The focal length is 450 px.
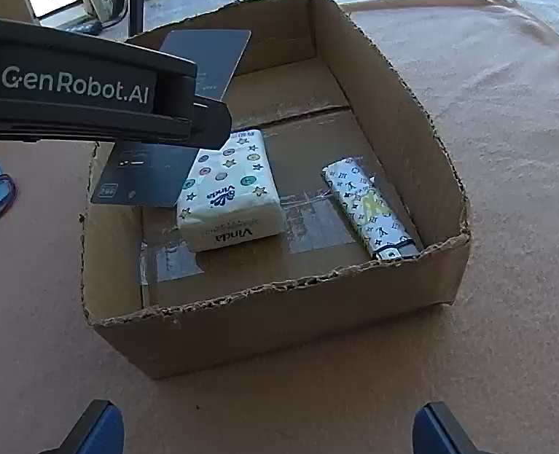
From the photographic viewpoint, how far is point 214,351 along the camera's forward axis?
0.194 m

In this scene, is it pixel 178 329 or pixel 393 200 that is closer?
pixel 178 329

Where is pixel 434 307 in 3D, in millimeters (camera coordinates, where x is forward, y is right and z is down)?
(214, 78, 39)

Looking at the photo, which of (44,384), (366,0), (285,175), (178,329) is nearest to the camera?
(178,329)

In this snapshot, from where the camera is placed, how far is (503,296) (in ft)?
0.694

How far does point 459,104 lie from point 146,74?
28.1 cm

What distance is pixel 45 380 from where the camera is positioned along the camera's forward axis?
221 millimetres

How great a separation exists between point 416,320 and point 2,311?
0.259 meters

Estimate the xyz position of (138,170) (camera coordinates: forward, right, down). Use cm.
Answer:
(17.6, -5.7, -2.4)

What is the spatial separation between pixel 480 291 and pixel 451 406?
0.064 m

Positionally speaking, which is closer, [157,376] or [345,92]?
[157,376]

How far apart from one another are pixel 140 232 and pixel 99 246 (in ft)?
0.201

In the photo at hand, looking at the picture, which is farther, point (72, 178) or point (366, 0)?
point (366, 0)

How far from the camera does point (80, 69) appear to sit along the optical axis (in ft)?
0.242

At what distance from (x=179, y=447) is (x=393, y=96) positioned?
21.5 cm

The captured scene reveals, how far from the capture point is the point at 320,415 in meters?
0.190

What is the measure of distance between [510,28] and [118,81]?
43.3 cm

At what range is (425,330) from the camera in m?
0.208

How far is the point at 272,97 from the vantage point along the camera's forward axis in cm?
33.3

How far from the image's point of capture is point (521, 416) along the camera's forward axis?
173 mm

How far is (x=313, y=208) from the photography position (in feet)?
0.844

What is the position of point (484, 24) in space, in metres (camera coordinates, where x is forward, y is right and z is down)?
(0.386, 0.204, -0.209)

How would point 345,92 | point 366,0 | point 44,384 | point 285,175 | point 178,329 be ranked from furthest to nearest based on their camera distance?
point 366,0
point 345,92
point 285,175
point 44,384
point 178,329
